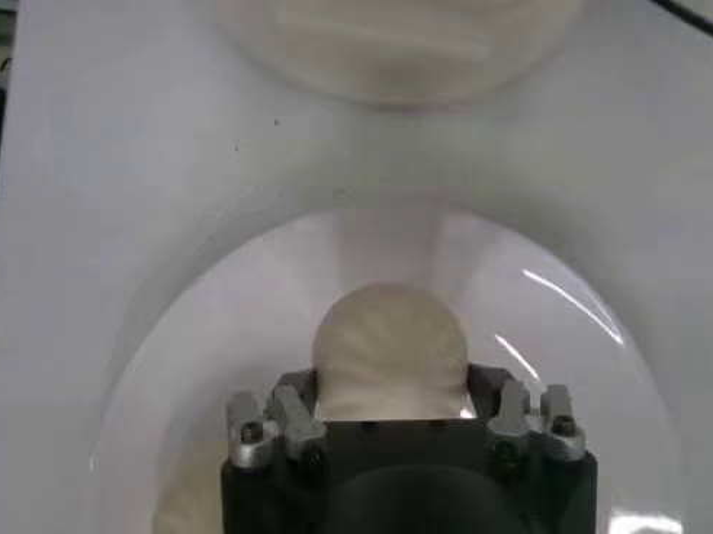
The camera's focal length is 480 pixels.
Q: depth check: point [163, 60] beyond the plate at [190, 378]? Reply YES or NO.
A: YES
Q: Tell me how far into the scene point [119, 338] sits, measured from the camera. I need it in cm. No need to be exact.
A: Around 28 centimetres
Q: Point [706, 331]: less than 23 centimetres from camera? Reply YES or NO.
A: NO
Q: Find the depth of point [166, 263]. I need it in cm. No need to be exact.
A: Around 29 centimetres
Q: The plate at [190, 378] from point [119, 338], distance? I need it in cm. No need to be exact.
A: Around 5 centimetres
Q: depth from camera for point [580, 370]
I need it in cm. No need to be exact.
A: Around 28 centimetres
